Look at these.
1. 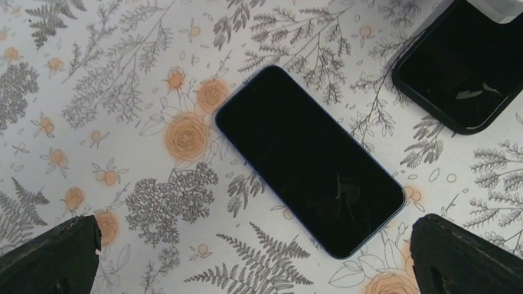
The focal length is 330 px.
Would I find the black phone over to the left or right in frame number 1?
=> right
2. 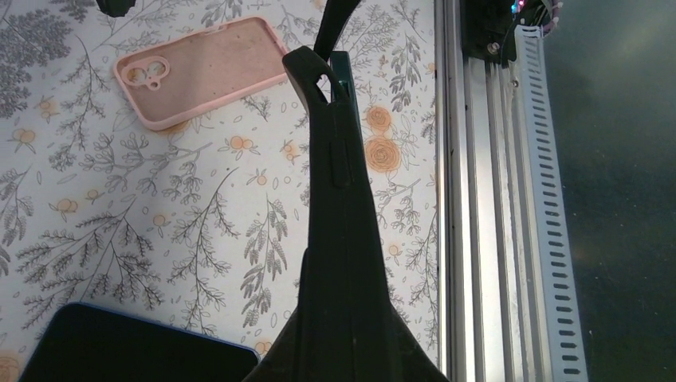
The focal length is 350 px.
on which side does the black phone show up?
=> left
